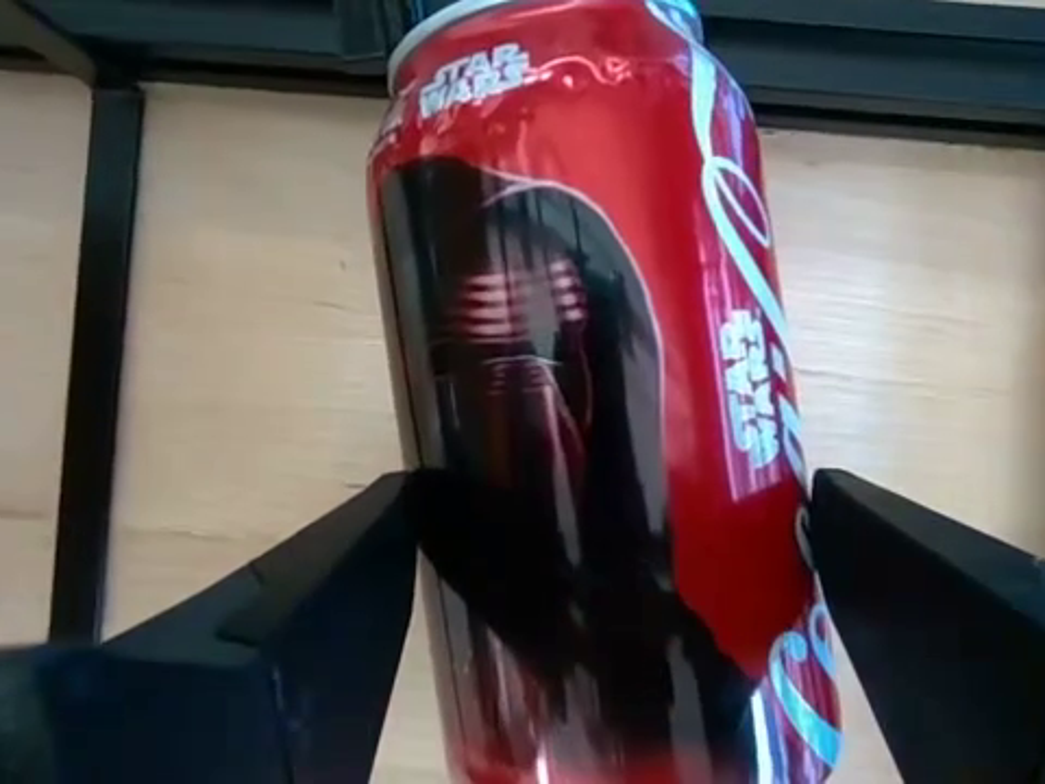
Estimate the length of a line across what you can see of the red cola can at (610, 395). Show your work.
Actual size ≈ 5.6 cm
Opposite edges: (401, 425), (789, 370)
Size in pixels = √((789 − 401)² + (425 − 370)²) = 392 px
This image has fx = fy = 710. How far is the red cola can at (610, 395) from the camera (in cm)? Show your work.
Distance from the camera = focal length × actual size / size in pixels = 710 × 5.6 / 392 = 10.1 cm
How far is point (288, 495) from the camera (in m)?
0.15
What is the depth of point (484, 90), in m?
0.10
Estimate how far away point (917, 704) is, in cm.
7.9
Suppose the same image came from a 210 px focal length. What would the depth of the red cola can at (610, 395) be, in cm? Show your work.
Distance from the camera = focal length × actual size / size in pixels = 210 × 5.6 / 392 = 3.0 cm
